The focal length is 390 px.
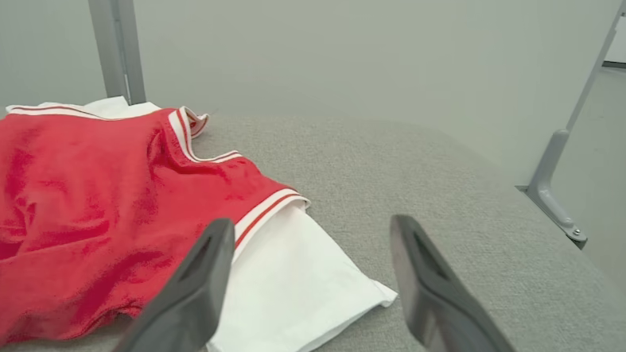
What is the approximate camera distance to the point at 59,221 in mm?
218

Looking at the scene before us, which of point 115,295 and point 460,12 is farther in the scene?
point 460,12

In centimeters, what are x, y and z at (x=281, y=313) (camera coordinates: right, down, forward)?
(-1.8, 8.0, 22.3)

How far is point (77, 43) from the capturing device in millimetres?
720

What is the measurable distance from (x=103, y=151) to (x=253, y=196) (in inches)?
4.71

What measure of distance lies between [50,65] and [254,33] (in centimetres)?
39.4

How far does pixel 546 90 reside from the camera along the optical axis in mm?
917

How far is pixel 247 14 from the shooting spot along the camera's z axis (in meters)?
0.748

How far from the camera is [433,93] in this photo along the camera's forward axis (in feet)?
2.894

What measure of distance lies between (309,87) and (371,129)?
0.359m

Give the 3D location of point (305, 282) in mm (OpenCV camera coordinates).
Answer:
(-4, 66, 241)

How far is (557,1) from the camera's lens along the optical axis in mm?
815

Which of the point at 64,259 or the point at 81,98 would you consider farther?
the point at 81,98

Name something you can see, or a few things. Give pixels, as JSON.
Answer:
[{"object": "metal frame leg", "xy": [557, 206]}]

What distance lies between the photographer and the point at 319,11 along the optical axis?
2.504 feet

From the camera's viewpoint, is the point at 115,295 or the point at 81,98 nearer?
the point at 115,295

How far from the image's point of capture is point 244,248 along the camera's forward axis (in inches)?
10.41

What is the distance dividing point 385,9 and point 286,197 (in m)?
0.613
